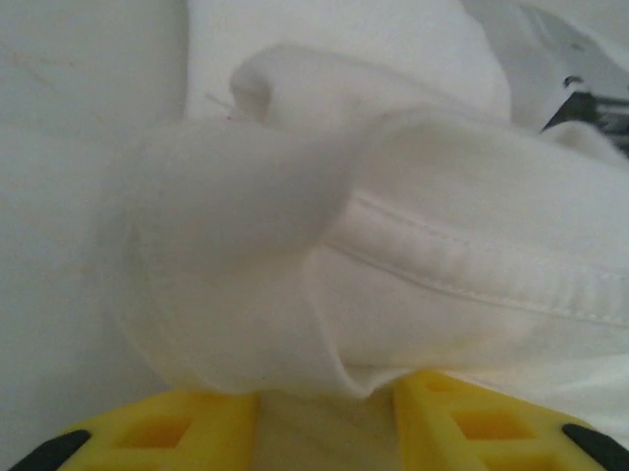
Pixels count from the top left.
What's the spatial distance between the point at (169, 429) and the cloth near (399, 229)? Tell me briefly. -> ~56mm
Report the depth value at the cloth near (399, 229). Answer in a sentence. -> Its depth is about 76mm.
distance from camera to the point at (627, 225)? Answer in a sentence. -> The point at (627, 225) sits about 88mm away.
